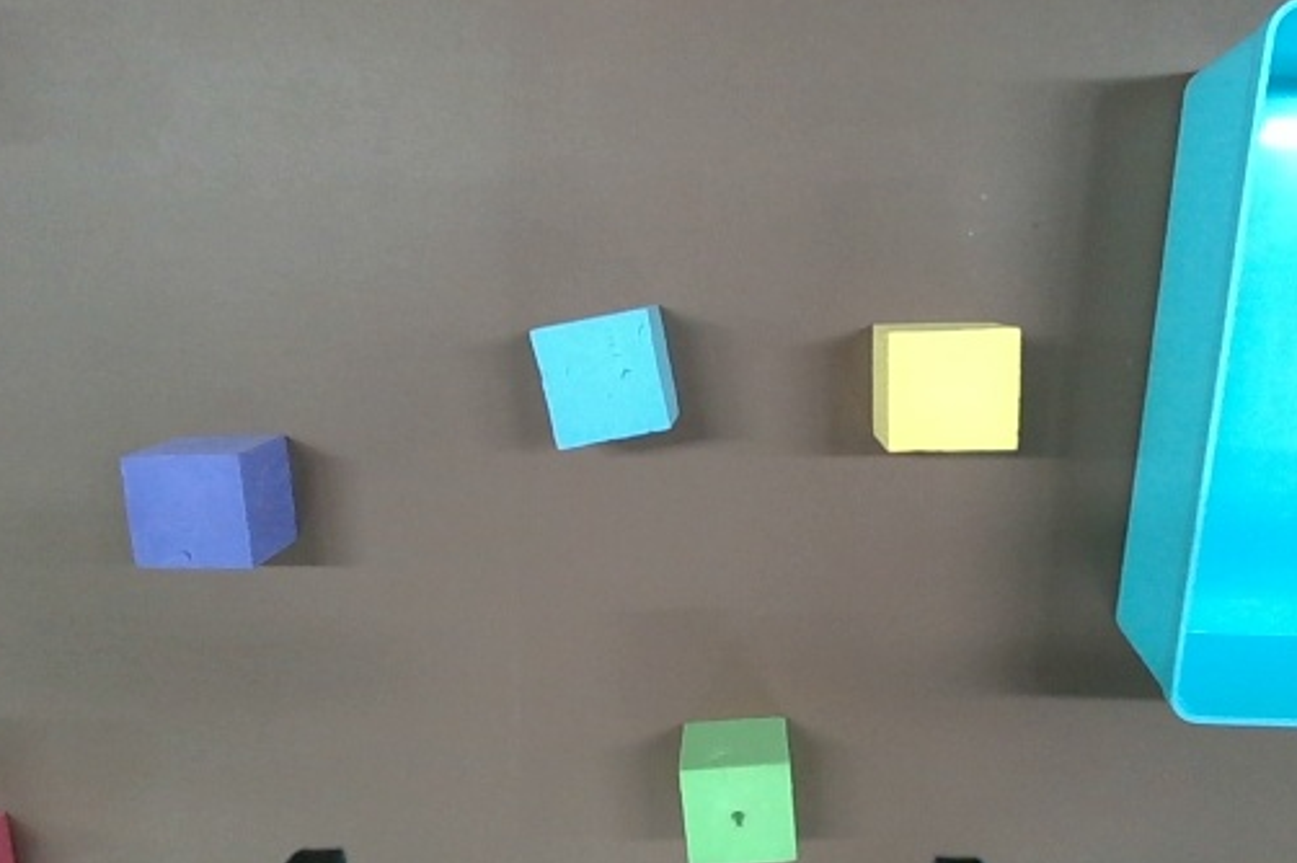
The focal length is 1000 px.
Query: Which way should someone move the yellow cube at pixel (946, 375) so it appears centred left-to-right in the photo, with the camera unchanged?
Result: left
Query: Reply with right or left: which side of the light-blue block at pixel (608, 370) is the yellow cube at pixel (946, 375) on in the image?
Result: right
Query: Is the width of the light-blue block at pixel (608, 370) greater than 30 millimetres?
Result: yes
